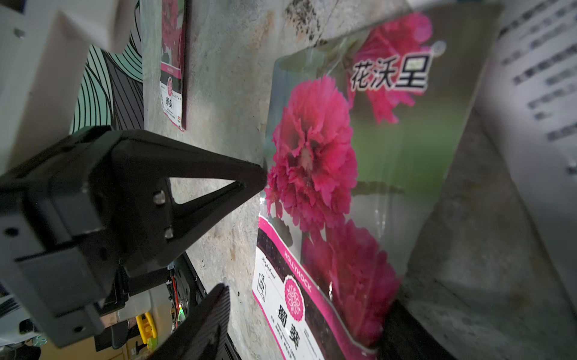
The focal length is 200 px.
Question: Along the gripper's pointing direction, how far is the fingertip plane from the seed packet @ (371, 95), in millimetres?
Answer: 18

Question: Across and up/down, how far is the seed packet @ (371, 95) from where the TCP is pointing, in millimetres? Count left and up as positive.
Answer: -28, +80

